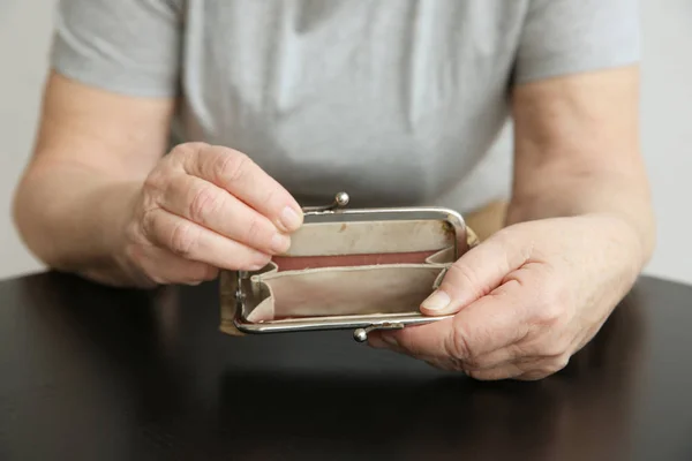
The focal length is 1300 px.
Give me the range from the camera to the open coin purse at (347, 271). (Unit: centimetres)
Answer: 58.6cm
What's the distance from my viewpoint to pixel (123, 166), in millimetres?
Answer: 789mm
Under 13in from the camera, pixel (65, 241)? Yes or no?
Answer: No
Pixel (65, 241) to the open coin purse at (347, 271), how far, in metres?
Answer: 0.215m
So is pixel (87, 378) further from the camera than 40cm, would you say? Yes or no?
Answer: Yes
